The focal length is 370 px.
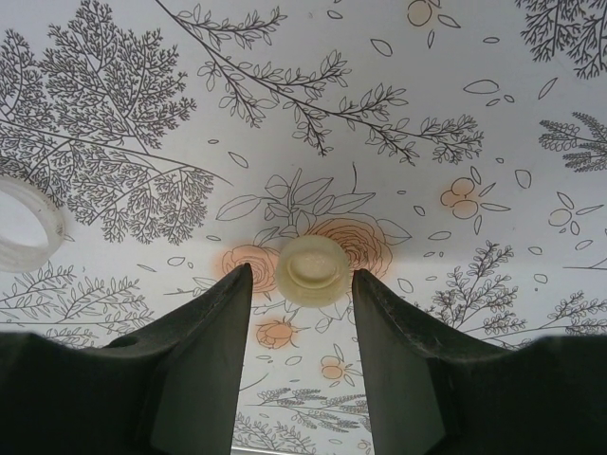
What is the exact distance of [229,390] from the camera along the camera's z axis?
0.107m

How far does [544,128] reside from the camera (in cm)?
12.8

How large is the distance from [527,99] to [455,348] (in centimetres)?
9.7

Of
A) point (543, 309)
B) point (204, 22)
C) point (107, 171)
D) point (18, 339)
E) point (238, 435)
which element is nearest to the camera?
point (18, 339)

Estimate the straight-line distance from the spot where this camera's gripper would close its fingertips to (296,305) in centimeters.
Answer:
3.0

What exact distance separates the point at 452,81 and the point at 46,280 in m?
0.194

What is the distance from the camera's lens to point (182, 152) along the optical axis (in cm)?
14.0

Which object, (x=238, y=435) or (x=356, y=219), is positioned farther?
(x=238, y=435)

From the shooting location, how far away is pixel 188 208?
5.97 inches

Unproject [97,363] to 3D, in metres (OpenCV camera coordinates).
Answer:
(-0.025, 0.016, 0.044)

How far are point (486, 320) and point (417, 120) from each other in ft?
0.331

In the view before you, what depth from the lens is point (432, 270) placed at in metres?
0.159

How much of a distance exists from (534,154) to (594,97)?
24 millimetres

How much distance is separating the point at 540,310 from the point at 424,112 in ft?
0.354

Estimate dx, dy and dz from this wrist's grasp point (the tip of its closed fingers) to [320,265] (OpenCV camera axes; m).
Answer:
(0.008, -0.003, 0.004)

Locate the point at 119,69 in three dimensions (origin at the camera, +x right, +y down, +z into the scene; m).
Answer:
(-0.064, -0.054, 0.127)

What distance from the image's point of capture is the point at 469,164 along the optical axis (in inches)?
5.35

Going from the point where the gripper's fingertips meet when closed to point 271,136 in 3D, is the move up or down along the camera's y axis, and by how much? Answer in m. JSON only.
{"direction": "up", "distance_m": 0.052}

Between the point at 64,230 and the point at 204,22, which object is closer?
the point at 204,22

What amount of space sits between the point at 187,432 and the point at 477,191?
124 mm

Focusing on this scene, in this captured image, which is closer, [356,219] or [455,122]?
[455,122]

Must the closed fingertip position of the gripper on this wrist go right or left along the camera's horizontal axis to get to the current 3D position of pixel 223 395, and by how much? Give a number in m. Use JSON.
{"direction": "left", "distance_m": 0.020}

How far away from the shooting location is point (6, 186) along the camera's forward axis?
5.60 inches

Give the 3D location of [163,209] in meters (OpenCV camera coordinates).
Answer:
(-0.058, -0.007, 0.153)

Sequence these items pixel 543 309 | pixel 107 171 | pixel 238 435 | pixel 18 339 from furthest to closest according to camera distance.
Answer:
pixel 238 435, pixel 543 309, pixel 107 171, pixel 18 339

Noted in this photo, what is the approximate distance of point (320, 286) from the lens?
15.6 cm

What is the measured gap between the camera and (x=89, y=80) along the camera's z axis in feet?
0.424
